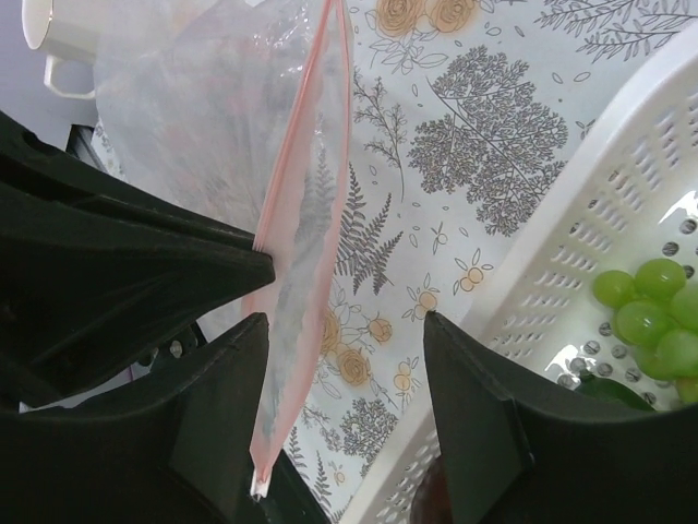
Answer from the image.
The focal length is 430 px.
Along the viewing direction, how far away is the surface at x=292, y=274? No need to be exact.
Answer:
Approx. 7 in.
What's the camera's distance to the surface at x=600, y=334? No need to be exact.
Answer:
Approx. 9 in.
distance from the surface at x=292, y=274 to the surface at x=55, y=242? No need to be exact.
Answer:
Approx. 3 in.
At what distance from the camera does the surface at x=55, y=242 appear? No need to be exact.
Answer:
Approx. 4 in.
What's the range from the camera to the surface at x=621, y=147? No need to be exact.
Answer:
Approx. 6 in.
what is distance of the surface at x=602, y=314 to the camera
No need to be exact.
Answer:
Approx. 8 in.
Which has the larger depth value, the surface at x=15, y=320 or the surface at x=443, y=293?
Answer:
The surface at x=443, y=293.
